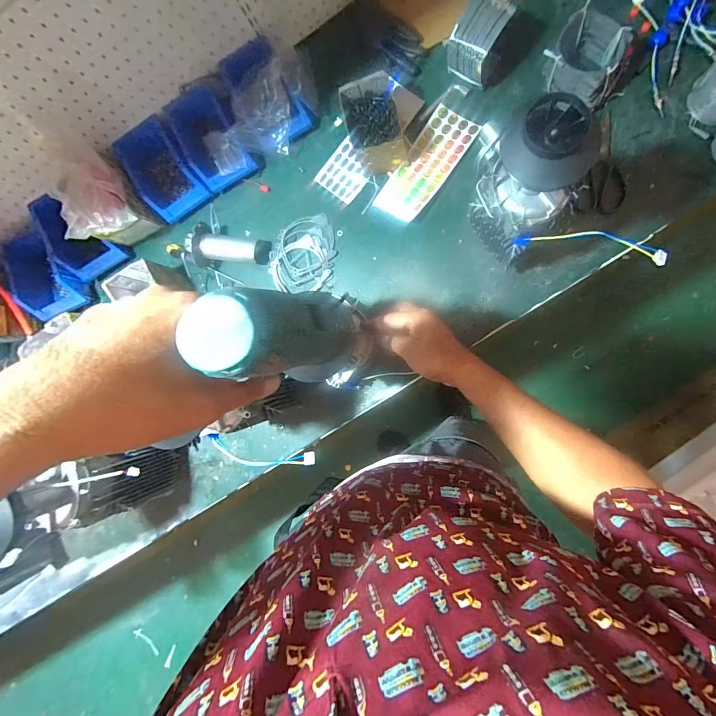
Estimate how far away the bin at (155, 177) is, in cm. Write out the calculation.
Endpoints: (130, 130), (189, 215)
Real size: about 22.8 cm
Apparent size = sqrt((189 - 130)^2 + (215 - 130)^2) = 103 px
Focal length: about 350 px
Depth = focal length * real size / apparent size = 350 * 22.8 / 103 = 77.5 cm
